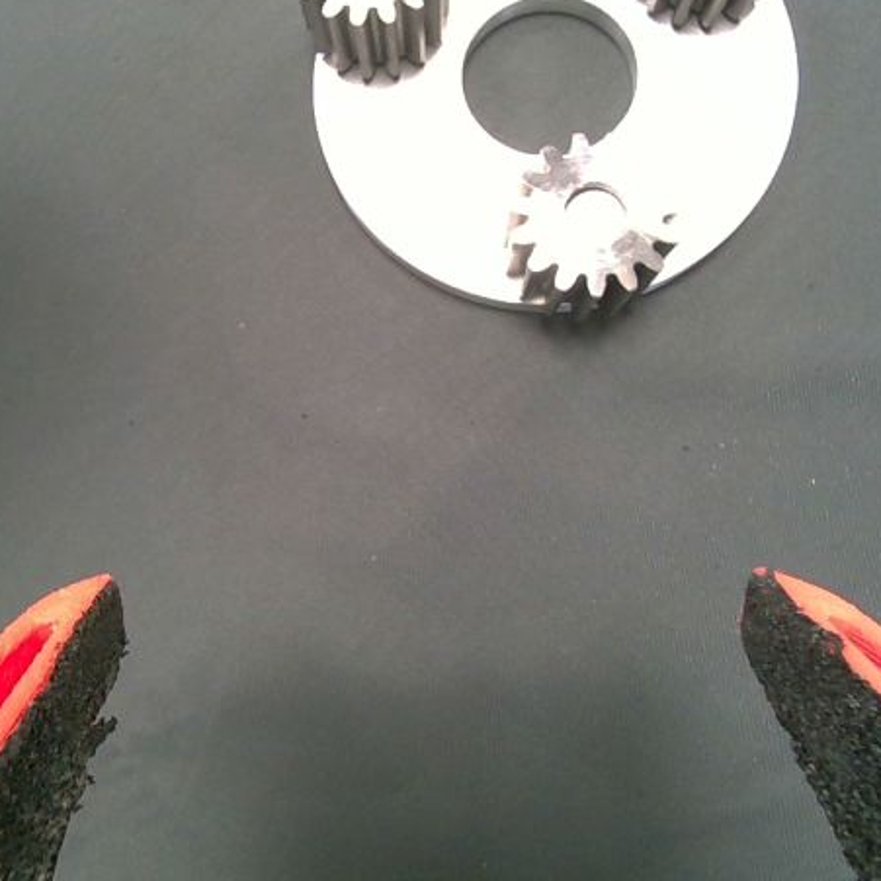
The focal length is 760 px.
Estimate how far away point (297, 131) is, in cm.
22.9
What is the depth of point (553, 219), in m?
0.192
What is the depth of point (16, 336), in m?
0.229
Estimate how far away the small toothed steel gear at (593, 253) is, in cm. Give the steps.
Physical size ≈ 4.0 cm
Endpoints: (522, 190), (637, 292)
Size in the image = sqrt((637 - 522)^2 + (292 - 190)^2) = 154 px
Depth = focal length * physical size / size in the image = 760 * 4.0 / 154 = 19.7 cm
